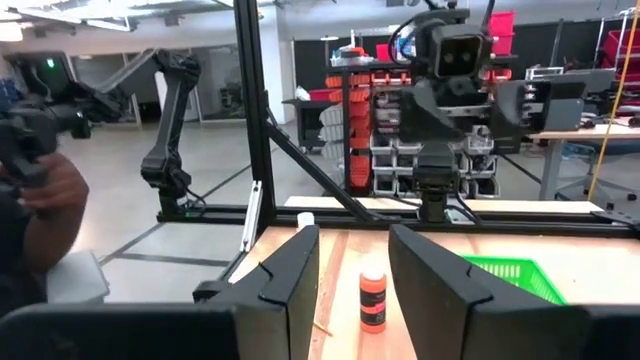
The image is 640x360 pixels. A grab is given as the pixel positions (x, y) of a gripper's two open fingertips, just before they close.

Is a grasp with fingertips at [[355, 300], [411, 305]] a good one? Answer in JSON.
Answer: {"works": false, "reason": "misses"}

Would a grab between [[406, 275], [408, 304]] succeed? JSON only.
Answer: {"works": false, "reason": "misses"}

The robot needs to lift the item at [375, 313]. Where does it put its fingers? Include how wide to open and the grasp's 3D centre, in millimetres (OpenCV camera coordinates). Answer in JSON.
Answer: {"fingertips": [[342, 286], [404, 293]], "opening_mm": 78, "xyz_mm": [64, 135, 406]}

